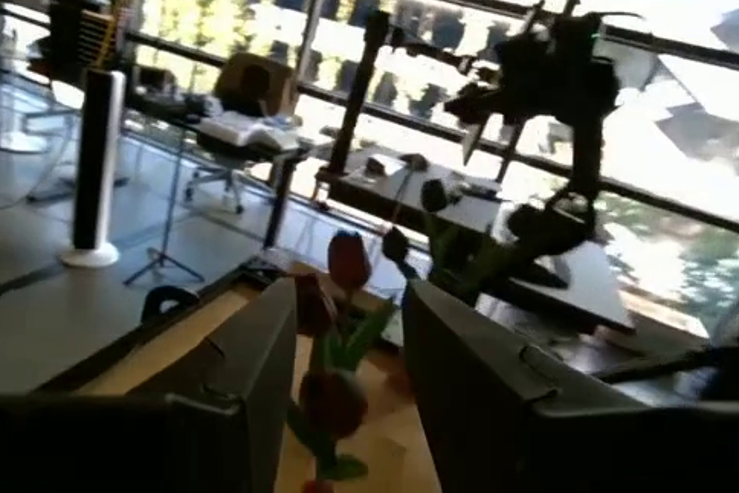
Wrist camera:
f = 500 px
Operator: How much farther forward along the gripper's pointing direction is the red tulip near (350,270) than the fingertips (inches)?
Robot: It's 9.5 in.
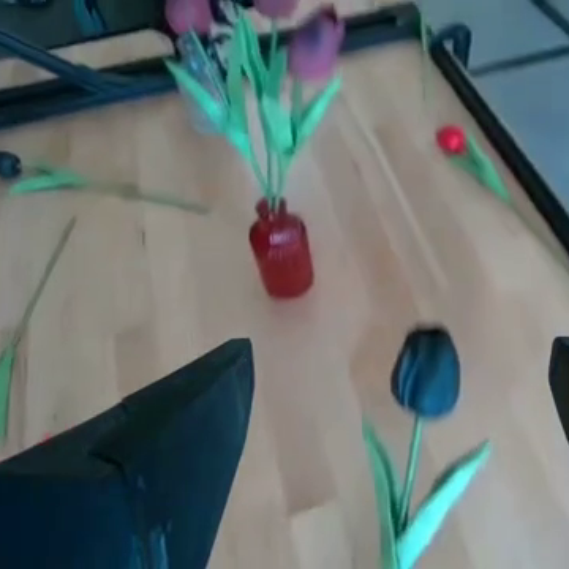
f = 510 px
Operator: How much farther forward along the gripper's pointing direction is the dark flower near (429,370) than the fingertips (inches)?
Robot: It's 4.7 in.
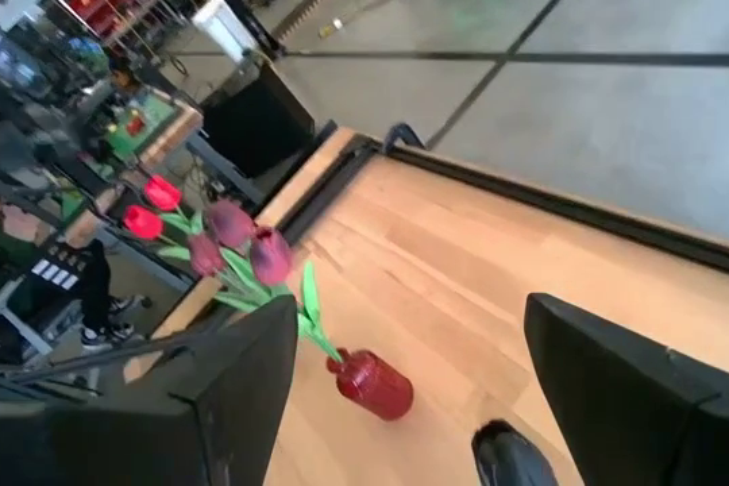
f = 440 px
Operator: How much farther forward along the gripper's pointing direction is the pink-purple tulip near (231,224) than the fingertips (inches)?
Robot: It's 10.6 in.
